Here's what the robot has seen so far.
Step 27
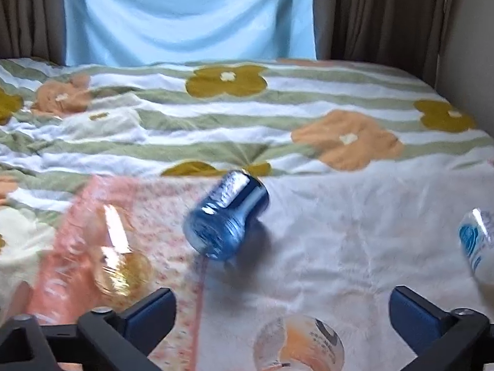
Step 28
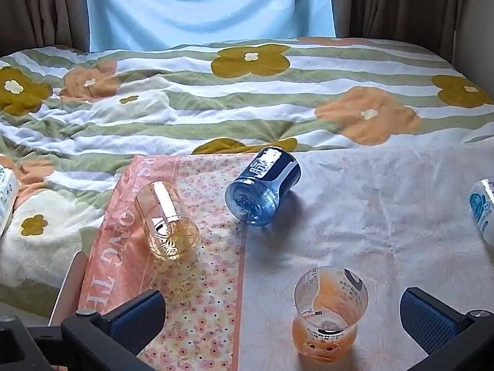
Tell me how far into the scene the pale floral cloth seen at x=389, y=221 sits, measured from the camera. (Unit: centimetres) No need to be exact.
45 cm

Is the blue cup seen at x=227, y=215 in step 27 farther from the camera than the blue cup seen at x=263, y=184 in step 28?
No

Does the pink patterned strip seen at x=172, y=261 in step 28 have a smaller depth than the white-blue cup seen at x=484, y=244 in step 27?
No

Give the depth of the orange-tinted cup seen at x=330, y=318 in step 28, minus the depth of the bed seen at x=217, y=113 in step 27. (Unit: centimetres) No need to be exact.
-70 cm

